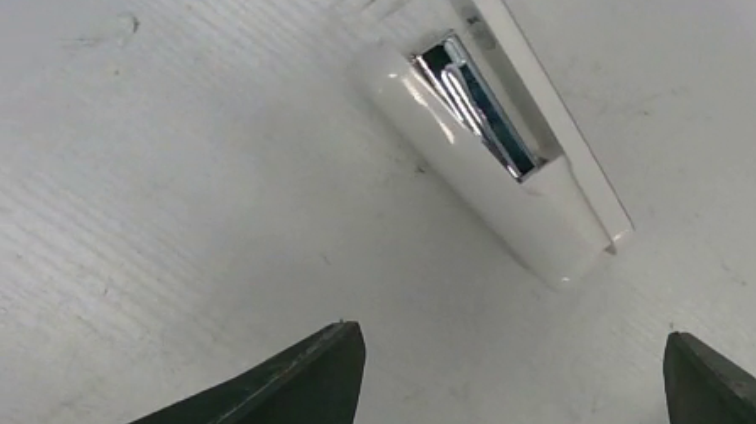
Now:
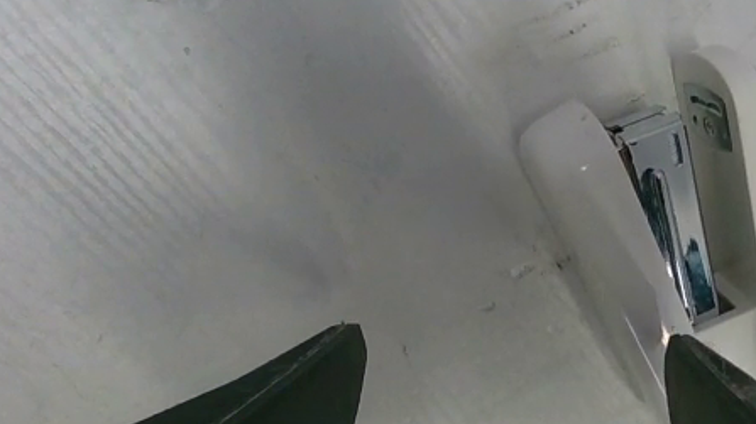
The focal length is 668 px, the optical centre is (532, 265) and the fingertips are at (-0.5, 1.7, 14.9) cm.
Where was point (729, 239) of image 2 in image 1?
[521, 109]
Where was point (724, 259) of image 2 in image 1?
[524, 126]
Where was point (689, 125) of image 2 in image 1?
[465, 37]
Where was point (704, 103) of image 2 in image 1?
[473, 21]
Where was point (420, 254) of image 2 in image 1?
[315, 183]
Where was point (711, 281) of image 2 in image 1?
[520, 144]
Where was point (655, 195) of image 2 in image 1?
[452, 89]
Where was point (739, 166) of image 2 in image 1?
[504, 56]
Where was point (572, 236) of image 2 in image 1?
[423, 148]
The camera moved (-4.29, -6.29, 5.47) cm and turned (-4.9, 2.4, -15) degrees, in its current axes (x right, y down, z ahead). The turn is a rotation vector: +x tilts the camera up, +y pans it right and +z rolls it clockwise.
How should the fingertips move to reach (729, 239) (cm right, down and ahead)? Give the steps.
Match in image 1: (521, 109)
Lens distortion: small
Without the rotation = (521, 109) rotated by (4.9, -2.4, 15) degrees = (542, 47)
Disparity in y = 47 − 239 = -192 px
Pixels from centre = 47 − 265 = -218 px
Depth = (focal length × move down − pixels from centre × move ahead) / disparity = (668 × (-6.29) − (-218) × 5.47) / (-192) = (-4201.72 − (-1192.46)) / (-192) = -3009.26 / (-192) = 15.7 cm
Right of the camera = (x − centre x) × depth / focal length = (729 − 532) × 15.7 / 668 = 4.6 cm
Down from the camera = (y − centre y) × depth / focal length = (239 − 265) × 15.7 / 668 = -0.6 cm
From the fingertips = (right, down, depth) − fingertips = (4.6, -0.6, 15.7) − (-0.5, 1.7, 14.9) = (5.1, -2.3, 0.8) cm
If I closed now, would that point be between the fingertips? no
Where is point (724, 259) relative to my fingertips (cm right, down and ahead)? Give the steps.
Match in image 1: (524, 126)
Lens distortion: small
Without the rotation = (524, 126) rotated by (4.9, -2.4, 15) degrees = (540, 65)
Disparity in y = 65 − 259 = -194 px
Pixels from centre = 65 − 265 = -200 px
Depth = (focal length × move down − pixels from centre × move ahead) / disparity = (668 × (-6.29) − (-200) × 5.47) / (-194) = (-4201.72 − (-1094)) / (-194) = -3107.72 / (-194) = 16.0 cm
Right of the camera = (x − centre x) × depth / focal length = (724 − 532) × 16.0 / 668 = 4.6 cm
Down from the camera = (y − centre y) × depth / focal length = (259 − 265) × 16.0 / 668 = -0.1 cm
From the fingertips = (right, down, depth) − fingertips = (4.6, -0.1, 16.0) − (-0.5, 1.7, 14.9) = (5.1, -1.8, 1.1) cm
If I closed now, would that point be between the fingertips? no
